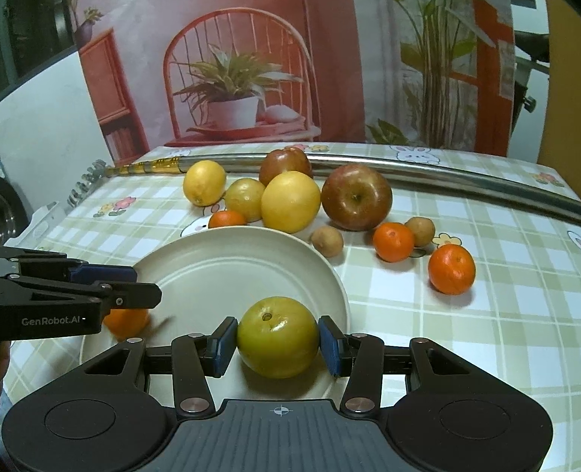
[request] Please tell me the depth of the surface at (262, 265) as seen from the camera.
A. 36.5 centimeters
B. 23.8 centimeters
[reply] B.
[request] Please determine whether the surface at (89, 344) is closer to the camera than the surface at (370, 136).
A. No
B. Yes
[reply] B.
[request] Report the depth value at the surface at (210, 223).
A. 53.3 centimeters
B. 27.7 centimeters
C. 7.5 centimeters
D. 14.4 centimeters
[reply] B.
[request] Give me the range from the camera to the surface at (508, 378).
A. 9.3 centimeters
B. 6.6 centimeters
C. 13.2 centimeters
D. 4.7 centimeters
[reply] C.
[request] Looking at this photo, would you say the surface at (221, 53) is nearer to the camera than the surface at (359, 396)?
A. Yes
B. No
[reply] B.
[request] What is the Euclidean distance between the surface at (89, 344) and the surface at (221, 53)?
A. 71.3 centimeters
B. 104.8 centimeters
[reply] A.
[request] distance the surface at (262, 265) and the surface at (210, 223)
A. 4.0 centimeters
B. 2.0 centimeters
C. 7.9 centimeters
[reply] C.
